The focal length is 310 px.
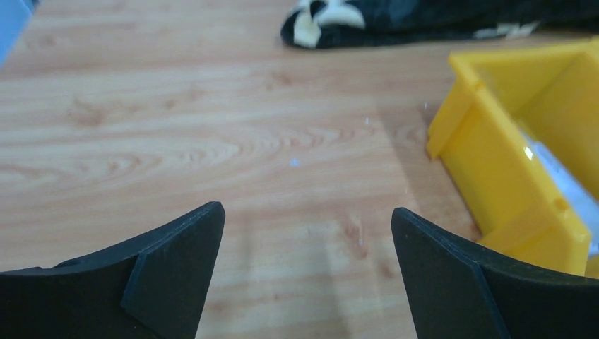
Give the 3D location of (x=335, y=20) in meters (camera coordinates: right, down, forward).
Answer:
(0.035, -0.172, 0.342)

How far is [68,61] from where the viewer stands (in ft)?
1.038

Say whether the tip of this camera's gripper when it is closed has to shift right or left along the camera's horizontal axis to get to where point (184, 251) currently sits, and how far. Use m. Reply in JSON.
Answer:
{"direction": "left", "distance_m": 0.046}

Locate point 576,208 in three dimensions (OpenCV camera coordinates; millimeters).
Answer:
(194, 26, 215)

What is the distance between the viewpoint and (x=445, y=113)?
0.235 meters

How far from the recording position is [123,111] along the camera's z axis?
27.9cm

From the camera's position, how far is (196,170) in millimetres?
246

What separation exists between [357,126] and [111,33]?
0.987ft

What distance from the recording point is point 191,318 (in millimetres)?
127

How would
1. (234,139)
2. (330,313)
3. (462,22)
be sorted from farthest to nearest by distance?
(462,22), (234,139), (330,313)

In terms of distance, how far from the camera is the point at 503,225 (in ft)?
0.641

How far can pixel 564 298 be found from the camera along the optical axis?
51 millimetres

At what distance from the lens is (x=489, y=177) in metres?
0.205

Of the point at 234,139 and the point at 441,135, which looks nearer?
the point at 441,135

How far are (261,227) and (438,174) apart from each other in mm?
149

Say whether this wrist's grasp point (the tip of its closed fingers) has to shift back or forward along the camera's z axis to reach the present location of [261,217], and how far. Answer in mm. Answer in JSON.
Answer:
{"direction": "forward", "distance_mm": 75}

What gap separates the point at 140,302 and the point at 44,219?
196 millimetres

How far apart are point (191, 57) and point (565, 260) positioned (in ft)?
1.146

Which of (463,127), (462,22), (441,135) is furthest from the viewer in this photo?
(462,22)

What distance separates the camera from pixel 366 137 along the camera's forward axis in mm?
270

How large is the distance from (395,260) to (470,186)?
0.273 feet

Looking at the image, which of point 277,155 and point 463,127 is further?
point 277,155

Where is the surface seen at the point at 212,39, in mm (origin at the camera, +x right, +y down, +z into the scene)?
(-105, -151, 343)

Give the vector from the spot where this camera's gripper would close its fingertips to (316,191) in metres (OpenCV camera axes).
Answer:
(0.010, -0.004, 0.089)

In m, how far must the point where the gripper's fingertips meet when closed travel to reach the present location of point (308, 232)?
0.075

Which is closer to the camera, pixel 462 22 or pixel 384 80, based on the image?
pixel 384 80

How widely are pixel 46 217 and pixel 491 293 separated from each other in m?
0.276
